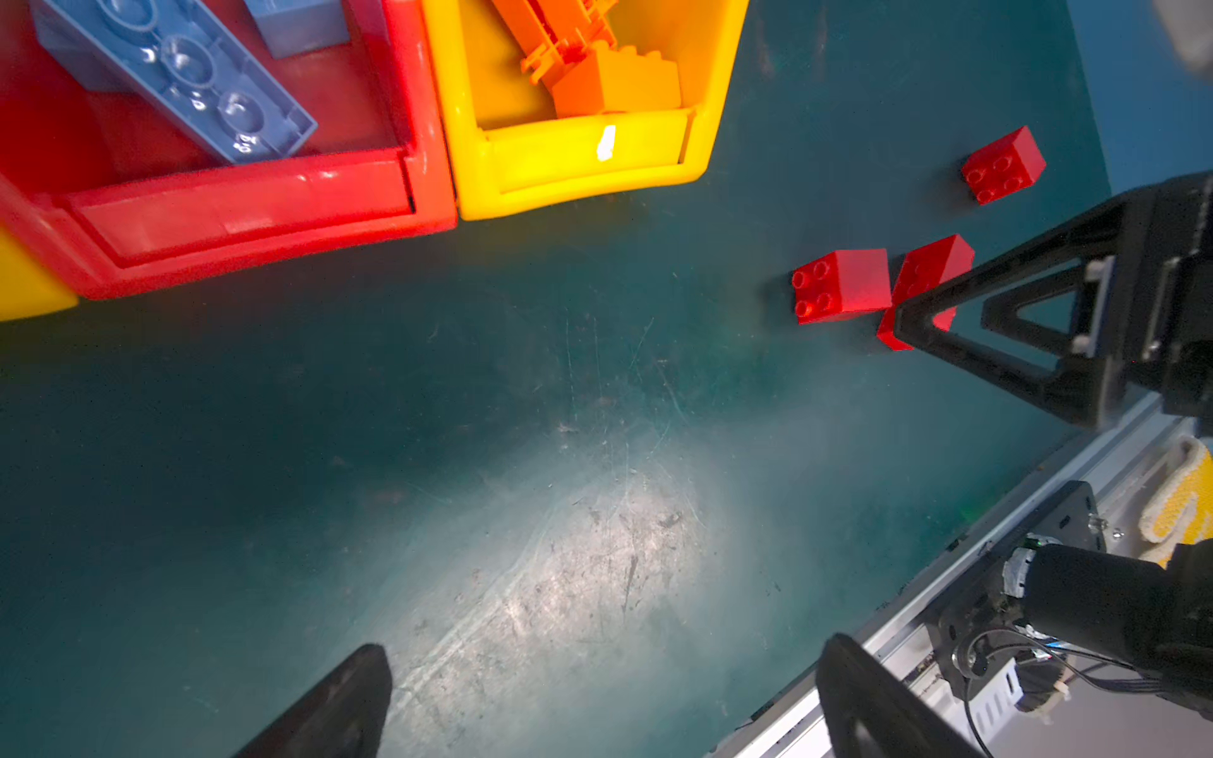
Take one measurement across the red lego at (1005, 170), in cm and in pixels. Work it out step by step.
Physical size: about 3.6 cm
Edges: (991, 143), (1016, 191)
Size in the image = sqrt((1016 - 991)^2 + (191 - 143)^2) = 54 px
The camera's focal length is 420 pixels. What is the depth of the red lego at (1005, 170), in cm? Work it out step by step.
Depth = focal length * physical size / size in the image = 420 * 3.6 / 54 = 28.0 cm
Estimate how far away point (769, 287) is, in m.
0.253
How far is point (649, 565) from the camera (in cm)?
22.7
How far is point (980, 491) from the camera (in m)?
0.318
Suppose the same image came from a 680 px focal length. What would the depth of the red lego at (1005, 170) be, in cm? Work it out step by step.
Depth = focal length * physical size / size in the image = 680 * 3.6 / 54 = 45.3 cm
